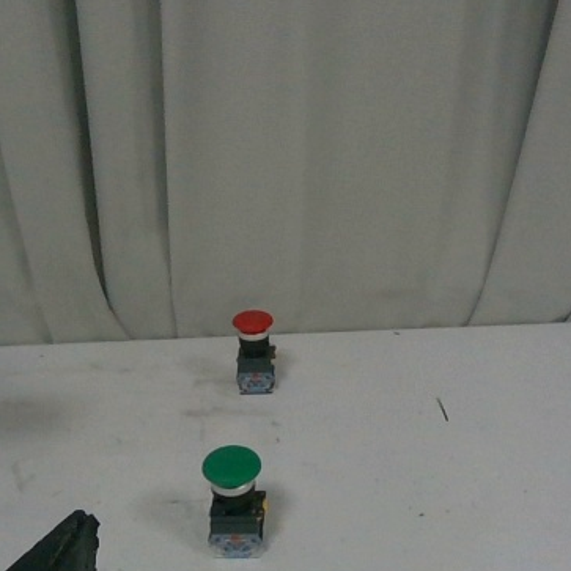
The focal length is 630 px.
* **the green button @ <232, 466> forward distance from tips along the gripper's pointing direction:** 9.6 inches
* **sideways offset of the green button @ <232, 466> from fingertips:** 1.5 inches left
